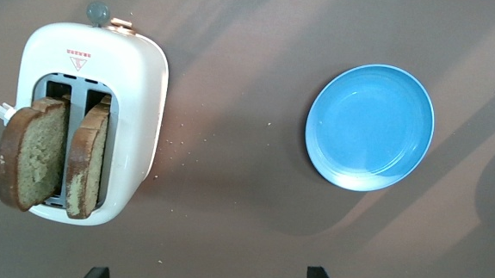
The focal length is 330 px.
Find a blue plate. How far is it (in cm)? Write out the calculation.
Location: (370, 121)
Endpoints: (306, 127), (433, 127)
Size in pixels = 433 - 306 = 127 px
Physical size ≈ 19.8 cm
Depth = focal length × physical size / size in pixels = 330 × 19.8 / 127 = 51.4 cm
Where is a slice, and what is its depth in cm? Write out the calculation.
Location: (32, 147)
Endpoints: (24, 210), (37, 100)
Size in pixels = √((37 - 24)² + (210 - 100)²) = 111 px
Physical size ≈ 10.7 cm
Depth = focal length × physical size / size in pixels = 330 × 10.7 / 111 = 31.8 cm
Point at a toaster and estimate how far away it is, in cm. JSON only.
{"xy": [87, 62], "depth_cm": 33.3}
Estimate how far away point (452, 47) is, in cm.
50.5
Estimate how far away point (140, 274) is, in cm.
58.6
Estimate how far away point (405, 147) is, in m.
0.536
